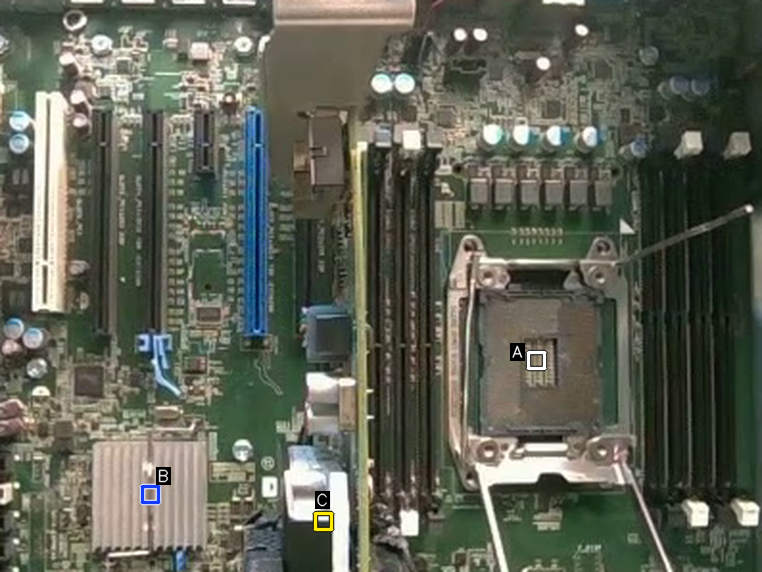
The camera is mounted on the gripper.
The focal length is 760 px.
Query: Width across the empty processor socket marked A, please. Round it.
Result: 5 centimeters.
